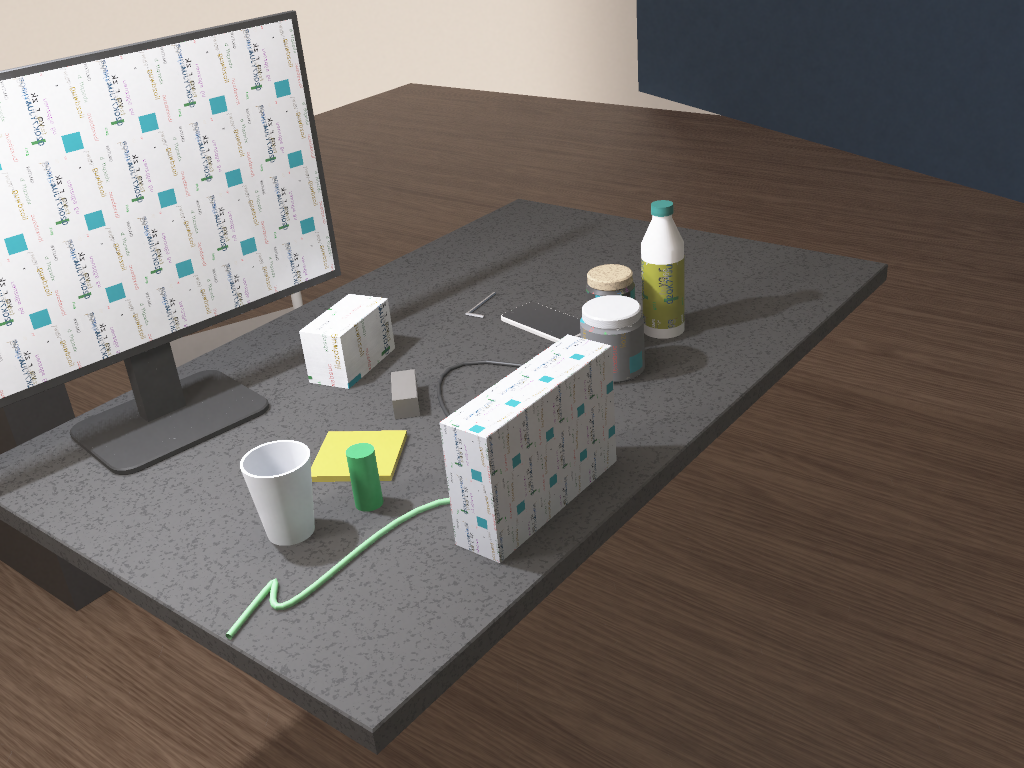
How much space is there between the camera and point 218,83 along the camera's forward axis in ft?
4.217

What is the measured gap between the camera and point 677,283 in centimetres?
144.8

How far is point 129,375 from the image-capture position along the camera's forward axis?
135.4cm

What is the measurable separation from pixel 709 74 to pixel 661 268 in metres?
4.897

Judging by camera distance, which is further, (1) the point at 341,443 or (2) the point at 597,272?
(2) the point at 597,272

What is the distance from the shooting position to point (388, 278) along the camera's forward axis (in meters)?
1.762

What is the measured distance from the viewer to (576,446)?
44.69 inches

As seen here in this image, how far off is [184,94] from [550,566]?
0.714 meters

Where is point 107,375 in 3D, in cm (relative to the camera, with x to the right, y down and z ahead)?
(-141.5, -3.0, 367.1)

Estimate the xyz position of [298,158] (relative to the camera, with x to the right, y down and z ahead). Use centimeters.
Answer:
(-28.3, -29.9, 139.4)

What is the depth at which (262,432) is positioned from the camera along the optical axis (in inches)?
52.85

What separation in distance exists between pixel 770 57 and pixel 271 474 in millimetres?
4976

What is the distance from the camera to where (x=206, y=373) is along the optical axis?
148.2 cm

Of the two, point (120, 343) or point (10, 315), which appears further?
point (120, 343)

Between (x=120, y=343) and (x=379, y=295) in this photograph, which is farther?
(x=379, y=295)

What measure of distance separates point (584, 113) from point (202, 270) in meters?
5.197

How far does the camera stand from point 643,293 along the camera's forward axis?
58.01 inches

